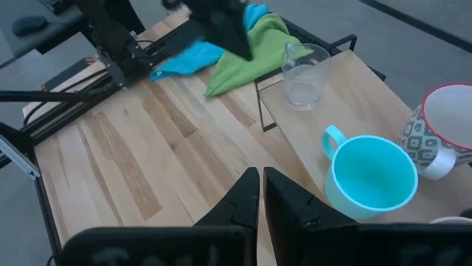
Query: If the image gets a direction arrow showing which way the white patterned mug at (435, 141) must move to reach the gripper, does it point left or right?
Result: left
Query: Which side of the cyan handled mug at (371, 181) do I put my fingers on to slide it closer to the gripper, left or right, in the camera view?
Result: right
